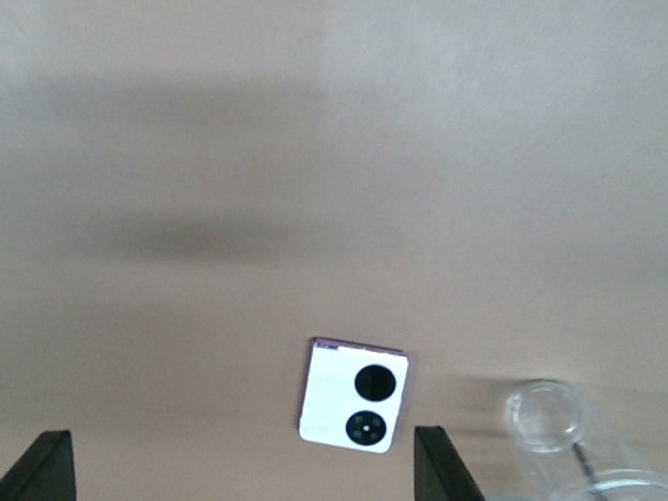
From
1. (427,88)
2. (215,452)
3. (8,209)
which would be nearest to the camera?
(427,88)

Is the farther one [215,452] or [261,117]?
[215,452]

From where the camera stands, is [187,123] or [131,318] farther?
[131,318]

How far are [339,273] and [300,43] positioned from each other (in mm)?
170

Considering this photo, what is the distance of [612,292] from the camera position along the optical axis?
441 mm

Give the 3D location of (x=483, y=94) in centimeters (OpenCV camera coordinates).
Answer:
(10.2, -10.8, 40.3)

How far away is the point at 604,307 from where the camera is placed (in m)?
0.44

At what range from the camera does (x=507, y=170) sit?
41.8 centimetres

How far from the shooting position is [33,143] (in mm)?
418

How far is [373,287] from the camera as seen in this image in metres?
0.45

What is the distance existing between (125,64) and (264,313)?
214mm

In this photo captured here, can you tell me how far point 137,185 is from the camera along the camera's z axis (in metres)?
0.43

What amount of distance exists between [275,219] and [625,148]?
0.820 ft

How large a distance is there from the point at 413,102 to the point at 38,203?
0.970 feet

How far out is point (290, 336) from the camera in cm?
45.8

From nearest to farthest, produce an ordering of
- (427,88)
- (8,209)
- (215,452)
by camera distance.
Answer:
(427,88)
(8,209)
(215,452)

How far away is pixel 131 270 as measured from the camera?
44.5 centimetres

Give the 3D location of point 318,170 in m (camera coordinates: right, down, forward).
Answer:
(-0.012, -0.058, 0.420)

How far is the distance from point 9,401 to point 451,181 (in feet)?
1.35

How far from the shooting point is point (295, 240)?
436 mm

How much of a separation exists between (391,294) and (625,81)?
0.711 feet

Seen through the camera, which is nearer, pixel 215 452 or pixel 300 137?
pixel 300 137

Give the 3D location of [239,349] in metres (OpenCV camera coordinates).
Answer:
(-0.076, 0.079, 0.462)
